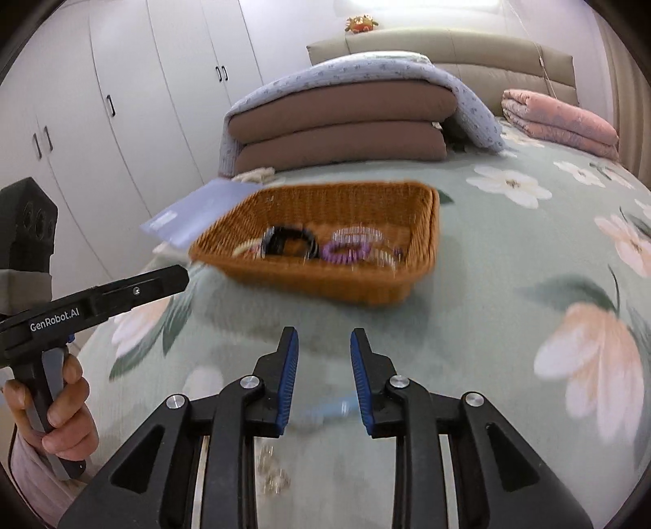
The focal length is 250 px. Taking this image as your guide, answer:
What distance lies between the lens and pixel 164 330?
27.6 cm

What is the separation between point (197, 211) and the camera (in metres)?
0.459

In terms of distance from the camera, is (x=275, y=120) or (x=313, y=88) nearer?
(x=313, y=88)

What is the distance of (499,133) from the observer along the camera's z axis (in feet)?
1.501

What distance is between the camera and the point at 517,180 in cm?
38.6

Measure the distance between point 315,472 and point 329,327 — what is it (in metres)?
0.133

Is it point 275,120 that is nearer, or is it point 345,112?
point 345,112

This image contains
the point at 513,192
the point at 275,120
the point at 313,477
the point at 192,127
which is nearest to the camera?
the point at 313,477

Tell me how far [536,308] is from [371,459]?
8.12 inches

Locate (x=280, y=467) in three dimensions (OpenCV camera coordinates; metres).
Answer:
(-0.033, 0.144, 0.140)

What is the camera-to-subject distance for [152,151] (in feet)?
3.050

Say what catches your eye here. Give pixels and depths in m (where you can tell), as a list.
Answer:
- pink blanket (562,122)
- wicker basket (429,228): 0.217 m
- clear bead bracelet (358,234)
- black watch (289,242): 0.300 m

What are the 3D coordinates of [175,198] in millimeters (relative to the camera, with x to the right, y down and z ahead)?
(-793, -387, 1119)

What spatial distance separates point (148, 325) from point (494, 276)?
45.0 cm

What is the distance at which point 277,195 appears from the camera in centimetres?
38.4

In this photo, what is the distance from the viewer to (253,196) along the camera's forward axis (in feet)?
1.244

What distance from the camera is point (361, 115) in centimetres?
52.0

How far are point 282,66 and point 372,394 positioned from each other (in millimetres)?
2152
